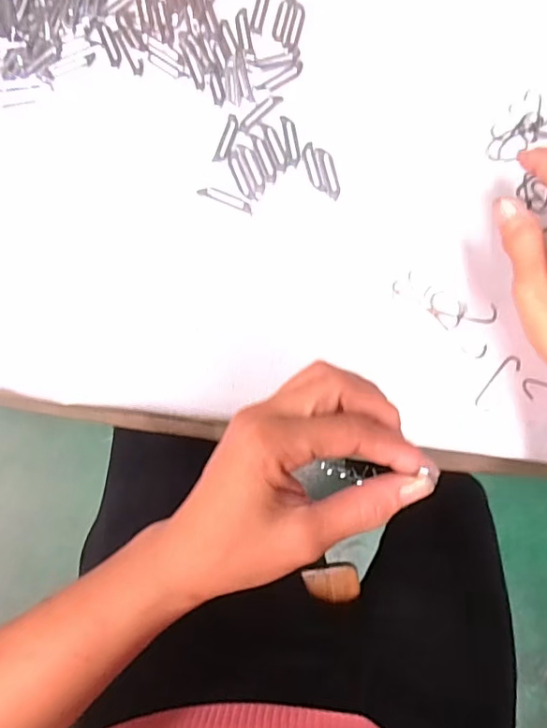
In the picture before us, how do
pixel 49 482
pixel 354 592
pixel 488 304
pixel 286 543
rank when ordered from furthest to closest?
pixel 49 482
pixel 354 592
pixel 488 304
pixel 286 543

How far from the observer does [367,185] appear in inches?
14.56

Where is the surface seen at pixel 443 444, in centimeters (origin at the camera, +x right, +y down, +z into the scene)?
(10.9, 5.2, 34.5)

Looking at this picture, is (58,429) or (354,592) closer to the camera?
(354,592)

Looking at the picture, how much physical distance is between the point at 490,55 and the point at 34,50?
1.060ft

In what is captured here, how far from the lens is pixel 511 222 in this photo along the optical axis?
0.297m

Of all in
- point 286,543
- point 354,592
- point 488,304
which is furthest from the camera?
point 354,592

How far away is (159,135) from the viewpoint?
370 millimetres

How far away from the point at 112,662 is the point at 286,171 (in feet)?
1.009

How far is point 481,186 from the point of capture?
37.2cm

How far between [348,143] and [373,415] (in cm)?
22.0

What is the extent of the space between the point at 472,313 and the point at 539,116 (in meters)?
0.153

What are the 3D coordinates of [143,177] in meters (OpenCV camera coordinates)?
(-0.088, -0.127, 0.365)

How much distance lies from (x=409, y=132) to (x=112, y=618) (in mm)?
352

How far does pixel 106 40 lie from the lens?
37.9cm

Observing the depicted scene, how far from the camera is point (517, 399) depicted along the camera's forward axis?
0.352m

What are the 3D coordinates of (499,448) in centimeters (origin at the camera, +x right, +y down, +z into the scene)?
(14.6, 5.5, 34.6)

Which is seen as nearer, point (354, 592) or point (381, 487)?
point (381, 487)

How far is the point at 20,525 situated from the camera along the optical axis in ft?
3.593

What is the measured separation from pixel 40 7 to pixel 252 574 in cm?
39.7

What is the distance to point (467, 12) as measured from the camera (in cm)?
39.5

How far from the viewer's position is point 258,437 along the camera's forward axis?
22.3 centimetres
